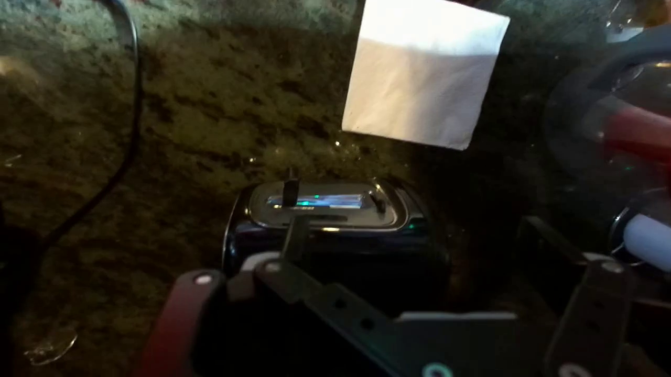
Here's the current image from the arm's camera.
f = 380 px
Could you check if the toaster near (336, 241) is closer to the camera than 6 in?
No.
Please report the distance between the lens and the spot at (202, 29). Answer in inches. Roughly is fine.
14 in.
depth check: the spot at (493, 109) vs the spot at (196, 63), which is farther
The spot at (493, 109).
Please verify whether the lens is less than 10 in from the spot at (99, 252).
No.
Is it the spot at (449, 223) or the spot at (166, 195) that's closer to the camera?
The spot at (166, 195).
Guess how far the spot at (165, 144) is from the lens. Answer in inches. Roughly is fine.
15 in.
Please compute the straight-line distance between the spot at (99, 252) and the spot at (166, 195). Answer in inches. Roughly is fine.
4 in.
